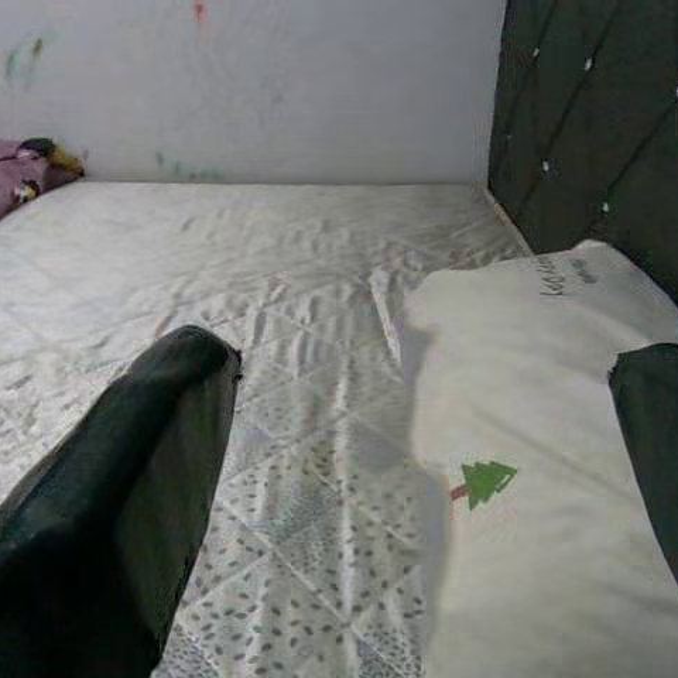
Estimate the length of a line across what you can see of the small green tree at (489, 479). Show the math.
Real size ≈ 4.5 cm
Edge pixels: (462, 489), (515, 470)
Apparent size = √((515 − 462)² + (489 − 470)²) = 56 px
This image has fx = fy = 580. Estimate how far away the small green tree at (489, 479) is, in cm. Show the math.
Distance = focal length × real size / apparent size = 580 × 4.5 / 56 = 46.6 cm
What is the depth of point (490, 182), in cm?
139.7
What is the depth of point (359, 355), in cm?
80.8
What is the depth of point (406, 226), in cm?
121.4
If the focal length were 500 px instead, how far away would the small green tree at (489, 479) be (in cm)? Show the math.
Distance = focal length × real size / apparent size = 500 × 4.5 / 56 = 40.2 cm
